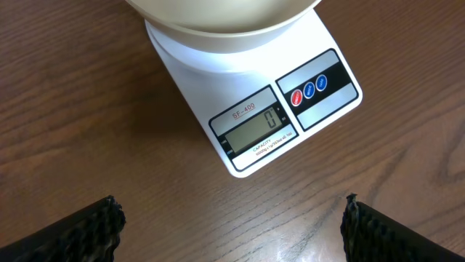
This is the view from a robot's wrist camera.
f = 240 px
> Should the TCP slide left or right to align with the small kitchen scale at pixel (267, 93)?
right
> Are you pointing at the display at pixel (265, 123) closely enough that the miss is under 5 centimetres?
yes
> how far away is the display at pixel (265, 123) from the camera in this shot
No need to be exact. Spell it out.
twenty-two centimetres
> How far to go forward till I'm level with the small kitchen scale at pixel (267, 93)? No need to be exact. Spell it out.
fourteen centimetres
